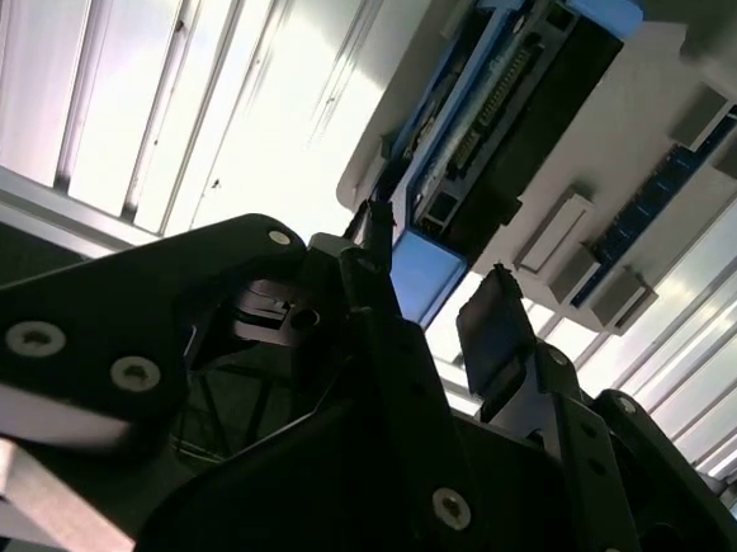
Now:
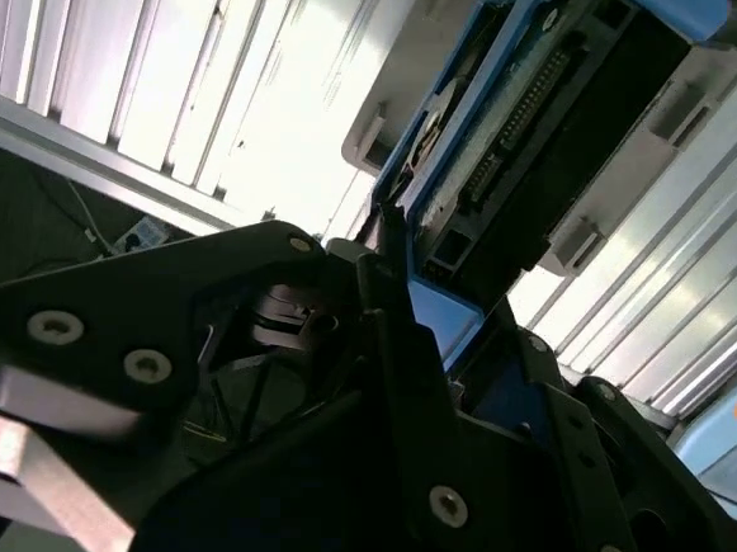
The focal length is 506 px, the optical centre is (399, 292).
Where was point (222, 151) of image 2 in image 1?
[193, 192]
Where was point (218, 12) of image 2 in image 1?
[182, 27]
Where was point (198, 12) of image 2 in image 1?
[158, 28]
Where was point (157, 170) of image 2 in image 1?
[117, 216]
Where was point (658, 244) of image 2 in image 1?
[715, 291]
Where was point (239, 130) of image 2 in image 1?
[213, 166]
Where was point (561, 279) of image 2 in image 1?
[597, 334]
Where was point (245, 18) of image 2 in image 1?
[216, 33]
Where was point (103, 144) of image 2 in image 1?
[50, 186]
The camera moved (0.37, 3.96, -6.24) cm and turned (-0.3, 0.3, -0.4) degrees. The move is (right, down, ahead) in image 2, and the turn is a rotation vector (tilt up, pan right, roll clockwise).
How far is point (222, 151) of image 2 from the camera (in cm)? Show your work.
Match in image 1: (193, 192)
Lens distortion: small
Corrected for the turn = (193, 192) rotated by (0.3, -0.3, 0.4) degrees = (190, 188)
Parallax in y = 188 − 151 = 37 px
Pixels from centre = 188 − 292 = -104 px
Depth = (focal length × move down − pixels from centre × move ahead) ÷ parallax = (506 × 3.96 − (-104) × (-6.24)) ÷ 37 = (2003.76 − 648.96) ÷ 37 = 1354.8 ÷ 37 = 36.6 cm
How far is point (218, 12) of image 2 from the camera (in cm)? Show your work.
Match in image 1: (182, 27)
Lens distortion: small
Corrected for the turn = (182, 27) rotated by (0.3, -0.3, 0.4) degrees = (180, 21)
Parallax in x = 180 − 218 = -38 px
Pixels from centre = 180 − 399 = -219 px
Depth = (focal length × move right − pixels from centre × move ahead) ÷ parallax = (506 × 0.37 − (-219) × (-6.24)) ÷ (-38) = (187.22 − 1366.56) ÷ (-38) = -1179.34 ÷ (-38) = 31.0 cm
